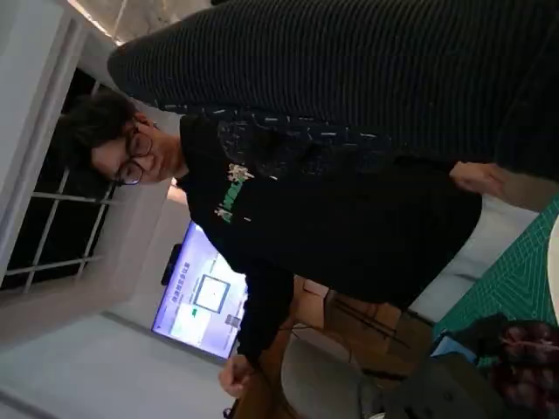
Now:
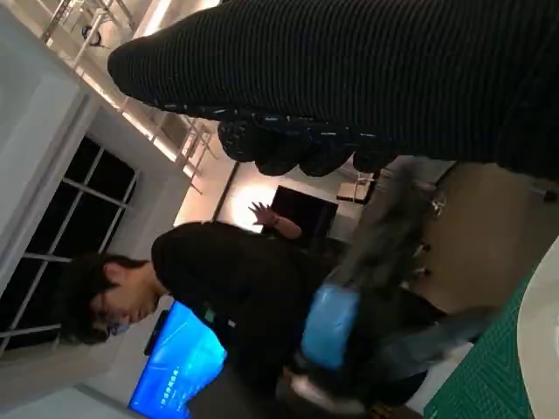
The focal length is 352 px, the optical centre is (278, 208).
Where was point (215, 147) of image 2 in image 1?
hidden
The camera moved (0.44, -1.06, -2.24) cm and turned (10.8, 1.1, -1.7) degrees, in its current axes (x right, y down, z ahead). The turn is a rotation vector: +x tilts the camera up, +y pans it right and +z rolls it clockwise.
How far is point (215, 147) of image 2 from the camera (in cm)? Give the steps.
In image 1: hidden, so can't triangulate
Depth ≈ 324.7 cm
